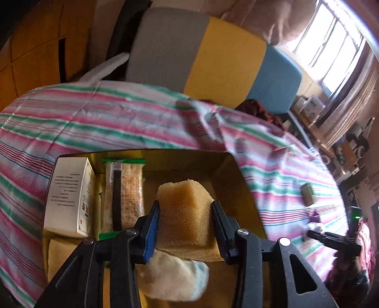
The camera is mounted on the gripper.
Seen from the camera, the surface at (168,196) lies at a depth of 4.4 inches.
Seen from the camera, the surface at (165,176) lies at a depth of 9.0 inches.
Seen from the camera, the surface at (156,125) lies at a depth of 11.4 inches.
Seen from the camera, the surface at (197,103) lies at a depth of 14.1 inches.
